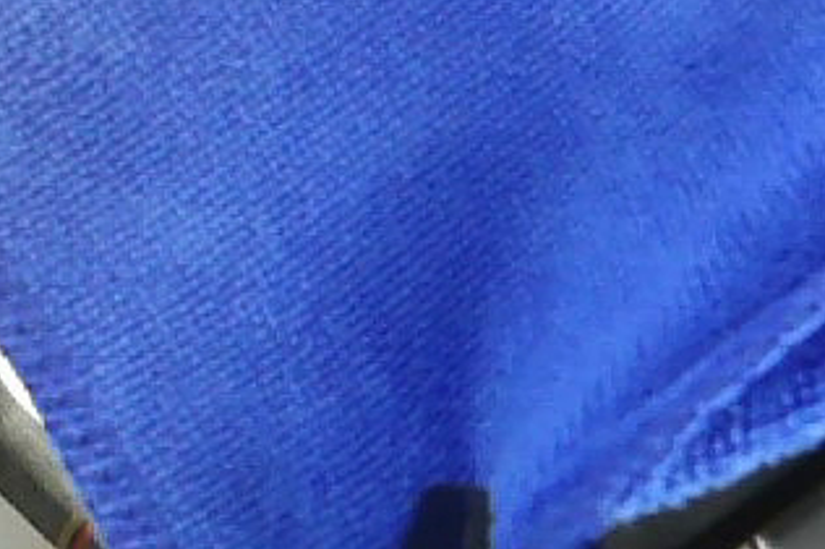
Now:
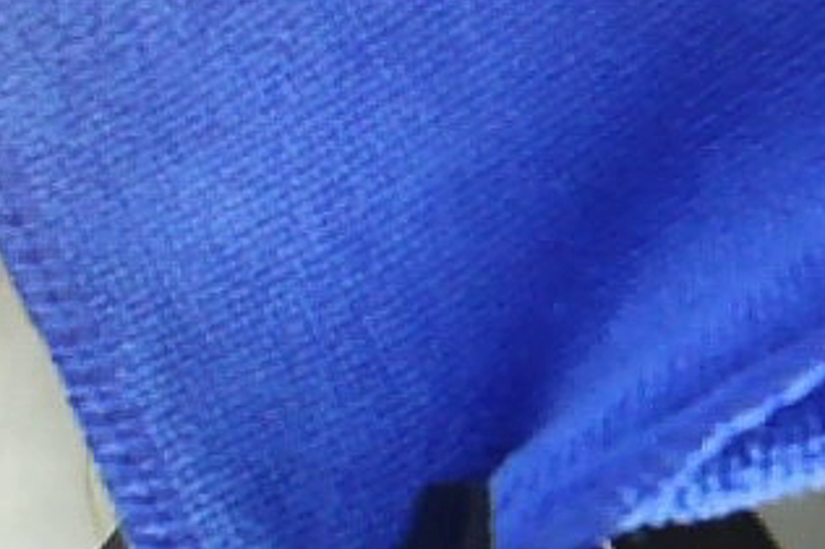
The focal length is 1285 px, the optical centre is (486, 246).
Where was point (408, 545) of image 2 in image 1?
on the gripper
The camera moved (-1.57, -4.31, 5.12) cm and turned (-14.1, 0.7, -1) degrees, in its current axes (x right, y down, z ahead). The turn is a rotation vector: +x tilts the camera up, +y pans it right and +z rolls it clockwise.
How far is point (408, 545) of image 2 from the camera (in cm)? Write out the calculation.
Same point in image 1: it moves with the camera, so can't triangulate
Depth ≈ 10.4 cm
